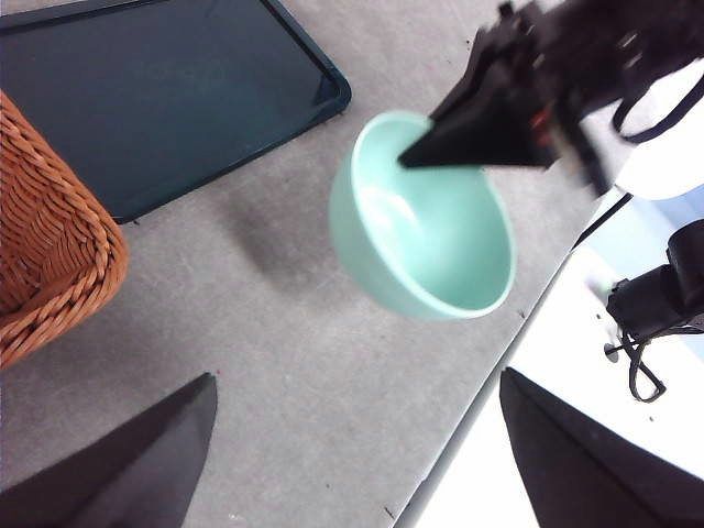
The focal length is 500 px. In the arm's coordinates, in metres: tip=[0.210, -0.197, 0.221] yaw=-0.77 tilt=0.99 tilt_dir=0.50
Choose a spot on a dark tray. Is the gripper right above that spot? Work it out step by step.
Dark tray: at (157, 96)
Spot straight below the gripper: (214, 495)
Error right in the picture ≈ -0.085 m
Error up in the picture ≈ 0.262 m
Picture right, in the arm's axes = (cos(yaw), sin(yaw)) = (cos(-0.77), sin(-0.77)) = (0.718, -0.696)
Picture up, in the arm's axes = (-sin(yaw), cos(yaw)) = (0.696, 0.718)
Move = error right × picture right + error up × picture up = -0.085 × (0.718, -0.696) + 0.262 × (0.696, 0.718) = (0.121, 0.247) m
New position = tip + move = (0.210, -0.197) + (0.121, 0.247) = (0.331, 0.050) m
Length of the move = √(0.121² + 0.247²) = 0.275 m
Lined up (within 0.02 m)? 0.275 ≥ 0.02, so no
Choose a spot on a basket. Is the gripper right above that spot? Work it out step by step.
Basket: at (62, 244)
Spot straight below the gripper: (214, 495)
Error right in the picture ≈ -0.103 m
Error up in the picture ≈ 0.106 m
Picture right, in the arm's axes = (cos(yaw), sin(yaw)) = (cos(-0.77), sin(-0.77)) = (0.718, -0.696)
Picture up, in the arm's axes = (-sin(yaw), cos(yaw)) = (0.696, 0.718)
Move = error right × picture right + error up × picture up = -0.103 × (0.718, -0.696) + 0.106 × (0.696, 0.718) = (0.000, 0.148) m
New position = tip + move = (0.210, -0.197) + (0.000, 0.148) = (0.210, -0.049) m
Length of the move = √(0.000² + 0.148²) = 0.148 m
Lined up (within 0.02 m)? 0.148 ≥ 0.02, so no
